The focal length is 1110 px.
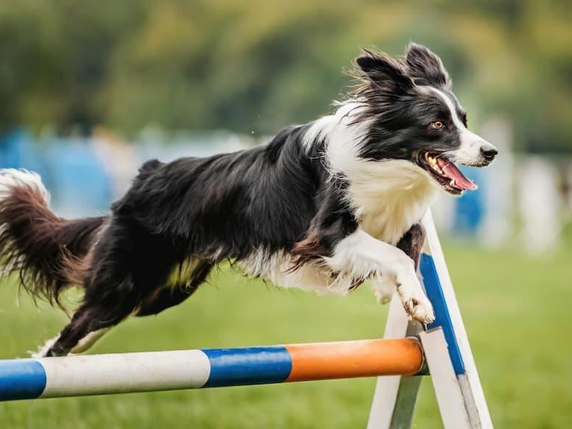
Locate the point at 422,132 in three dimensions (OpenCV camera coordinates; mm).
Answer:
(501, -300, 4056)

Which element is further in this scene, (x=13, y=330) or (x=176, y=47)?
(x=176, y=47)

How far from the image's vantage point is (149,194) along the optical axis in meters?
4.33

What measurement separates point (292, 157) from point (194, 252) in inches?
21.3

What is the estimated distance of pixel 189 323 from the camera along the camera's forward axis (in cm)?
969

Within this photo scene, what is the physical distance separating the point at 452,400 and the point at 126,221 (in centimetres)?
142

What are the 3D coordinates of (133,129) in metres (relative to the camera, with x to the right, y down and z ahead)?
(-5.06, -2.81, 36.76)

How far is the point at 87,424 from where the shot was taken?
543 centimetres

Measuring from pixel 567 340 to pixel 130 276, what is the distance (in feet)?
21.7

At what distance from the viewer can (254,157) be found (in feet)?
14.1

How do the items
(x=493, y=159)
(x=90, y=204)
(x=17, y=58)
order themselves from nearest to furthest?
(x=493, y=159)
(x=90, y=204)
(x=17, y=58)

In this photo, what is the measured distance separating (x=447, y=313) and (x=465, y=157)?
1.89ft

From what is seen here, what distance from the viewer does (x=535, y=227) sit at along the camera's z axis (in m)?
21.4

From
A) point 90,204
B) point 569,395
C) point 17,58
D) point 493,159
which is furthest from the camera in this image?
point 17,58

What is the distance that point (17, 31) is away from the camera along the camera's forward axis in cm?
3001

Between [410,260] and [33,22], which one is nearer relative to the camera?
[410,260]

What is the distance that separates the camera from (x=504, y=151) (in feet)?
80.8

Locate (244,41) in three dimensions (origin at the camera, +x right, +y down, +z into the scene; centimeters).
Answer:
(-159, -672, 4287)

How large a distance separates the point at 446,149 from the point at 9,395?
1761 mm

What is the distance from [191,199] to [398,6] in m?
44.2

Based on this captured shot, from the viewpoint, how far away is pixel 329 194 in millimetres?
4100

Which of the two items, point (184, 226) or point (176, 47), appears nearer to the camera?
point (184, 226)

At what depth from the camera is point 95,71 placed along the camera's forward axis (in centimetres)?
4025
